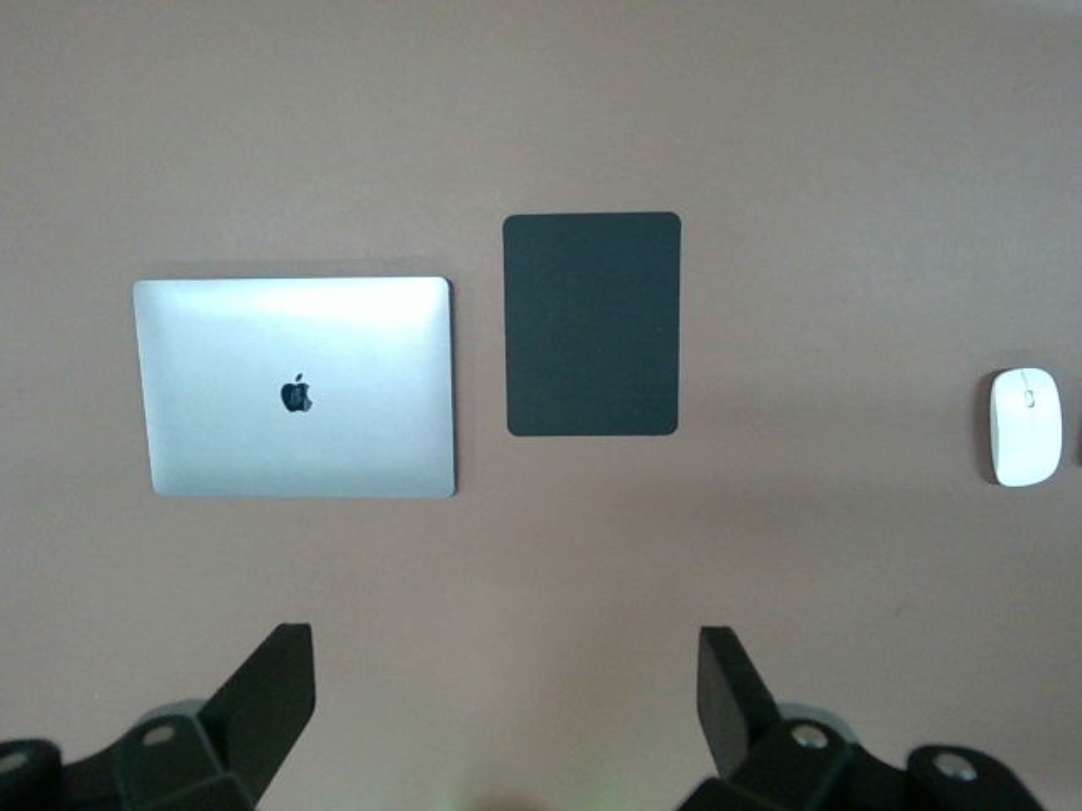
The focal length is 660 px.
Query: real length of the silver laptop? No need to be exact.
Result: 302 mm
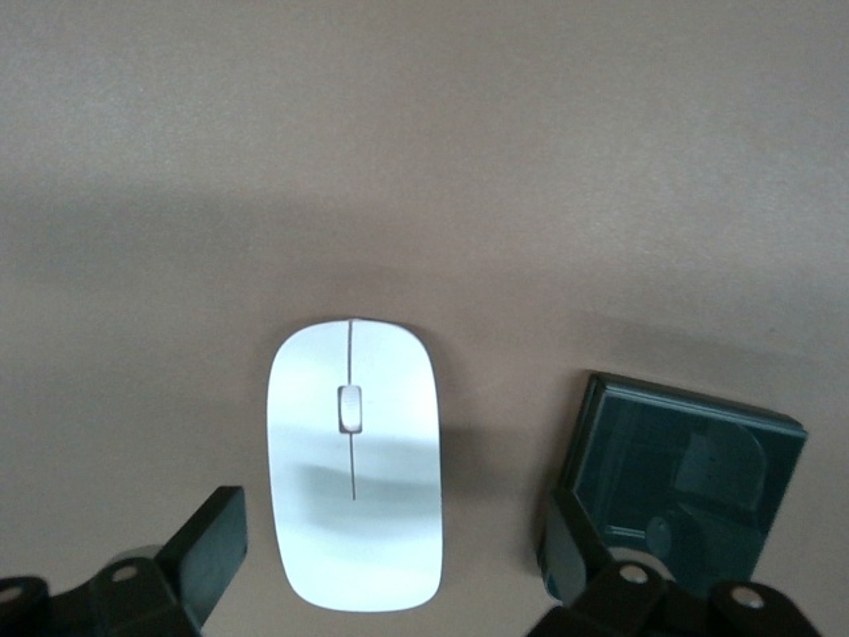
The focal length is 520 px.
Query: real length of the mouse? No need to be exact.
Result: 101 mm
